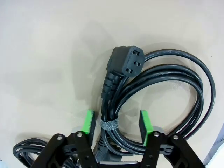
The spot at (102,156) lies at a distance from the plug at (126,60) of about 13.6 cm.
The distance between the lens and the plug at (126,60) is 8.9 cm.
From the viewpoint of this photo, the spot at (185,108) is 15.8 cm away.
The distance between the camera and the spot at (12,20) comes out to 9.4 cm.
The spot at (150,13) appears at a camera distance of 10.6 cm.
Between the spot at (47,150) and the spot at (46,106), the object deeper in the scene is the spot at (46,106).
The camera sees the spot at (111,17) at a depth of 10.6 cm.
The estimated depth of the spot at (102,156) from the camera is 15.7 cm.
